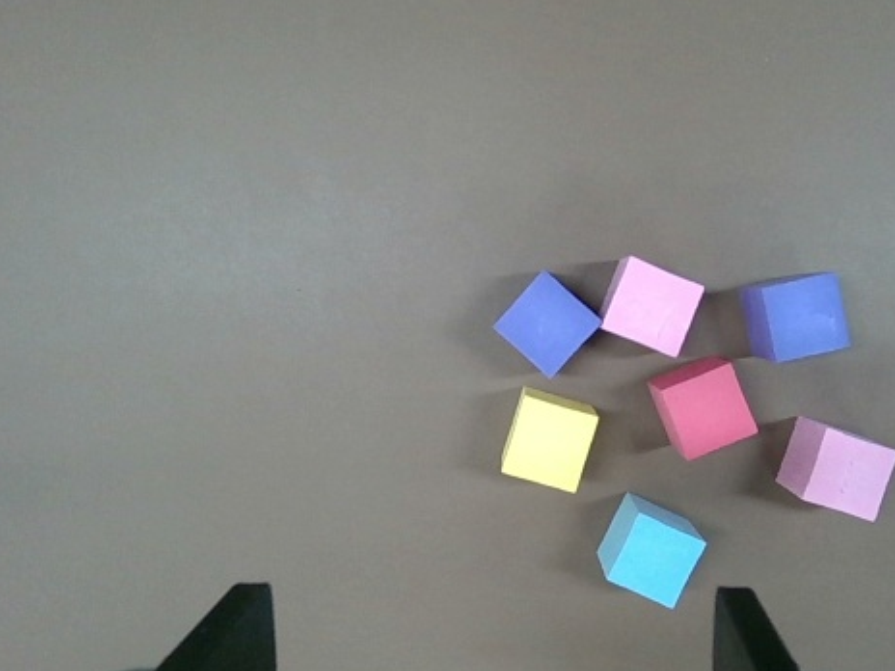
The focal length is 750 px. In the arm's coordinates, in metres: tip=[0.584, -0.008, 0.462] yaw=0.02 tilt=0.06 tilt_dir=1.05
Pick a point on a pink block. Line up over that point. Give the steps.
Pink block: pixel (699, 398)
Where the gripper would land: (511, 403)
Offset right in the image ~ 0.146 m
Offset up in the image ~ 0.007 m
Image right, in the arm's axes = (cos(yaw), sin(yaw)) = (cos(0.02), sin(0.02)) = (1.000, 0.020)
Image up, in the arm's axes = (-sin(yaw), cos(yaw)) = (-0.020, 1.000)
Move = offset right * image right + offset up * image up = 0.146 * (1.000, 0.020) + 0.007 * (-0.020, 1.000) = (0.146, 0.010) m
Goal = tip + move = (0.584, -0.008) + (0.146, 0.010) = (0.730, 0.002) m
Length of the move = sqrt(0.146**2 + 0.010**2) = 0.146 m
Already lined up (within 0.02 m)? 0.146 >= 0.02, so no
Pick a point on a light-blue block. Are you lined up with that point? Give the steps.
Light-blue block: pixel (652, 546)
Where the gripper would land: (511, 403)
Offset right in the image ~ 0.108 m
Offset up in the image ~ -0.108 m
Image right, in the arm's axes = (cos(yaw), sin(yaw)) = (cos(0.02), sin(0.02)) = (1.000, 0.020)
Image up, in the arm's axes = (-sin(yaw), cos(yaw)) = (-0.020, 1.000)
Move = offset right * image right + offset up * image up = 0.108 * (1.000, 0.020) + (-0.108) * (-0.020, 1.000) = (0.110, -0.106) m
Goal = tip + move = (0.584, -0.008) + (0.110, -0.106) = (0.694, -0.114) m
Length of the move = sqrt(0.110**2 + (-0.106)**2) = 0.153 m
Lined up (within 0.02 m)? 0.153 >= 0.02, so no
